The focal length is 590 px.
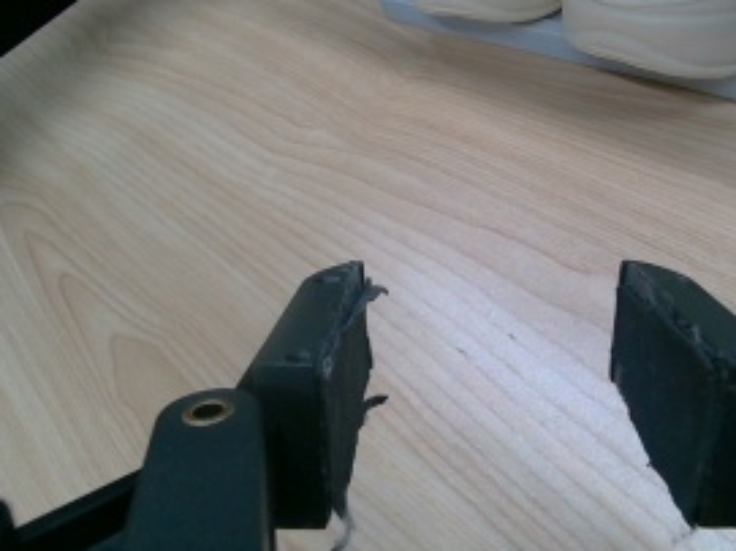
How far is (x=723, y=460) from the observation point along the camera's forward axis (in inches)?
2.71

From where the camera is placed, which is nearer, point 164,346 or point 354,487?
point 354,487

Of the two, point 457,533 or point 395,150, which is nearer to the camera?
point 457,533

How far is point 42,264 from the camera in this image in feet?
1.02

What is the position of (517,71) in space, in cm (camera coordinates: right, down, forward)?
(6.8, -9.3, 26.1)

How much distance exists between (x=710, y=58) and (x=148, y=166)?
10.56 inches

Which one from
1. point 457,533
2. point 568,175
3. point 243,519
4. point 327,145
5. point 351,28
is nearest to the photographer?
point 243,519

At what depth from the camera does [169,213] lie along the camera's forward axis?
0.30 metres

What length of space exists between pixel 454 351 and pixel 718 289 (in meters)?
0.09

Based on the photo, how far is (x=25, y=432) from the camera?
251 mm

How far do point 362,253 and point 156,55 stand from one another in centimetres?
24.1

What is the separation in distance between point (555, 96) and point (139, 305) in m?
0.20

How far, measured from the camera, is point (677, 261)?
0.598ft

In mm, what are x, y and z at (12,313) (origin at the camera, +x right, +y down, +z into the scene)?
(-164, 18, 297)

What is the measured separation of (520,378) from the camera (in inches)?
7.19

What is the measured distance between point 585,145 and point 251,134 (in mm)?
167

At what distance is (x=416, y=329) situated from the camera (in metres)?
0.21

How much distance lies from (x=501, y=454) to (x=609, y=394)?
0.04m

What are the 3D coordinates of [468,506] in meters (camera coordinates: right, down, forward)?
(0.029, 0.067, 0.168)

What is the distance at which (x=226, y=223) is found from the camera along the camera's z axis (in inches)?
10.89

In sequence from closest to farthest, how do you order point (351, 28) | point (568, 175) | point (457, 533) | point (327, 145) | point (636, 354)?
point (636, 354) < point (457, 533) < point (568, 175) < point (327, 145) < point (351, 28)

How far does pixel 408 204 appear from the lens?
241mm

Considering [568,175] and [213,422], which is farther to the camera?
[568,175]
